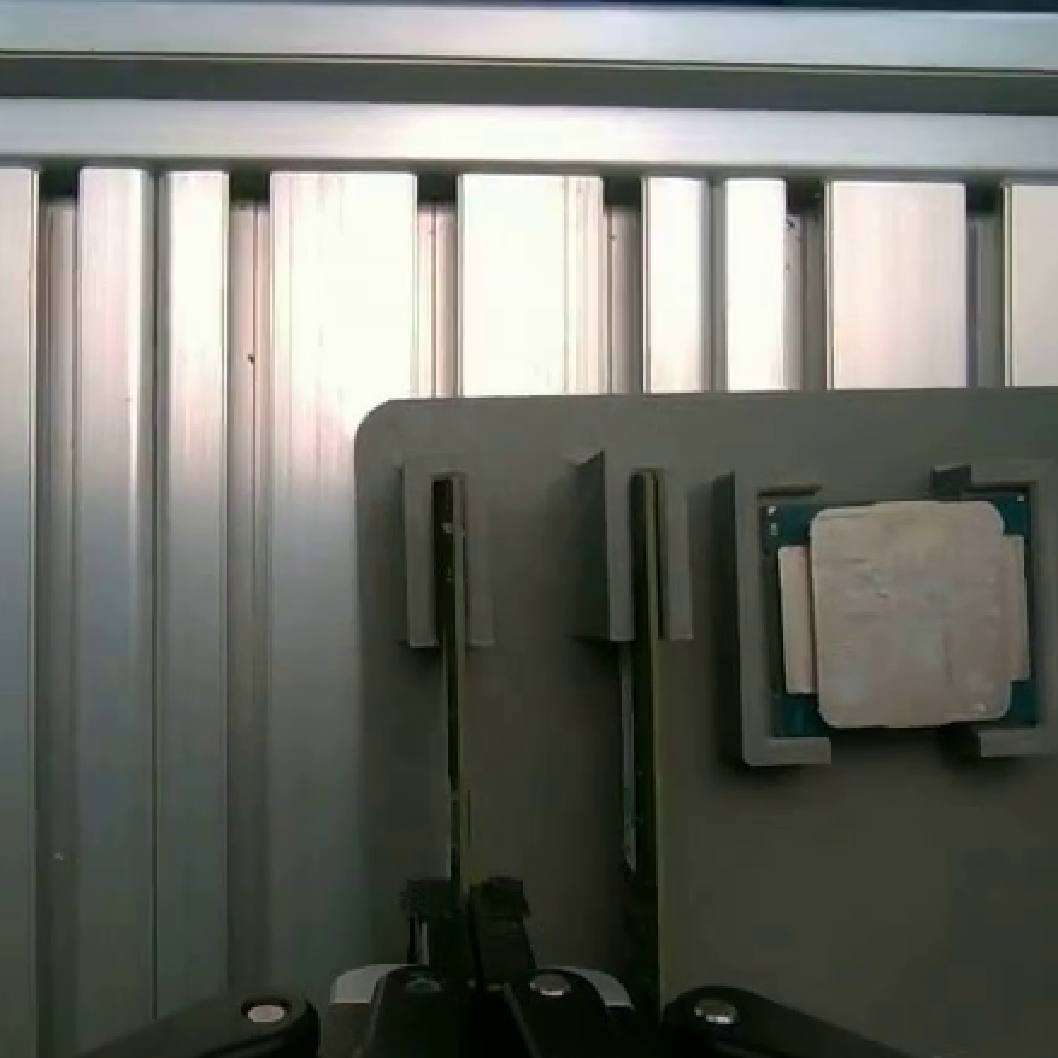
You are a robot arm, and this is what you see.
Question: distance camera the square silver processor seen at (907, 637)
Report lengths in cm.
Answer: 18.2 centimetres

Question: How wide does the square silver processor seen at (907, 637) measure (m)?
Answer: 0.048 metres

